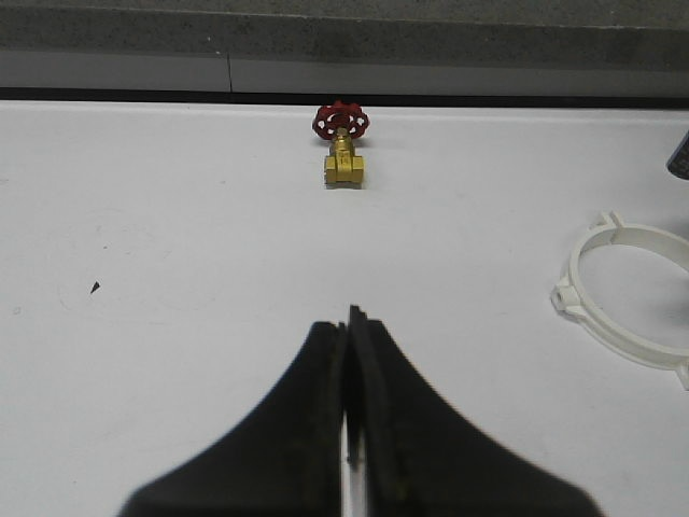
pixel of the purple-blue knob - not in view
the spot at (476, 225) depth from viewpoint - 452 millimetres
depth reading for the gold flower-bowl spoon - not in this picture
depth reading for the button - not in view
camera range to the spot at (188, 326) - 369 millimetres
